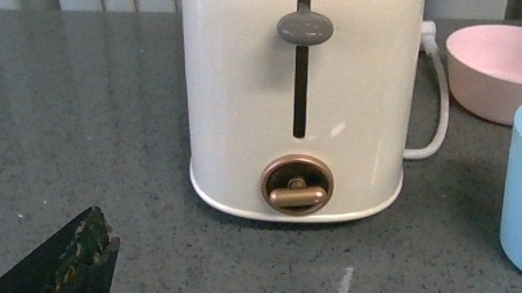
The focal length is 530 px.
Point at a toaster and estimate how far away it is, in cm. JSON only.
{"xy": [302, 21], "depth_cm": 22.8}
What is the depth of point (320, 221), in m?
0.30
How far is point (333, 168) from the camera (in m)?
0.28
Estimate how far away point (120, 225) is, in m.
0.32
